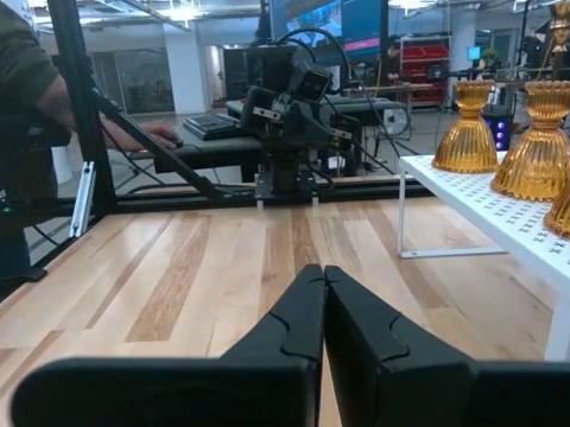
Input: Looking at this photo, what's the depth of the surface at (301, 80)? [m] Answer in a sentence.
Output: In camera coordinates, the surface at (301, 80) has a depth of 0.584 meters.
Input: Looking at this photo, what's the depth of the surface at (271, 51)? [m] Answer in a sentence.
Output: The surface at (271, 51) appears at a camera distance of 0.604 meters.
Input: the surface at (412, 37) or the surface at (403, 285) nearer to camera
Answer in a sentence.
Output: Of the surface at (412, 37) and the surface at (403, 285), the lower depth value goes to the surface at (403, 285).
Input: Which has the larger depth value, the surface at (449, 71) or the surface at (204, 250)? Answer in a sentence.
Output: Of the surface at (449, 71) and the surface at (204, 250), the more distant from the viewpoint is the surface at (449, 71).
